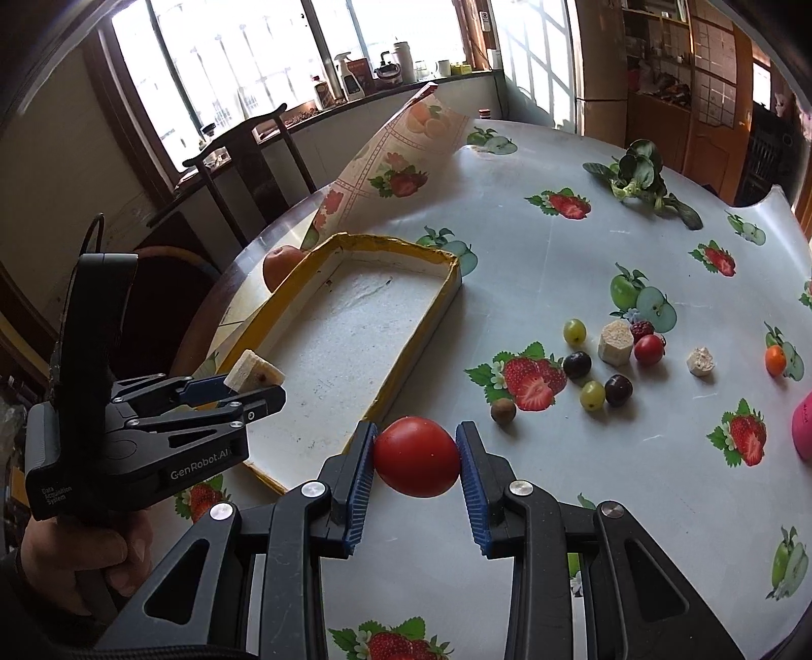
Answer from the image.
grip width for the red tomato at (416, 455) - 2.9 centimetres
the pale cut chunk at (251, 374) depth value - 18.9 centimetres
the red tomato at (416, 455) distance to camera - 10.1 centimetres
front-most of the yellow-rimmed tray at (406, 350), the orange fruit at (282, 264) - the yellow-rimmed tray
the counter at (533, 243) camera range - 35.2 centimetres
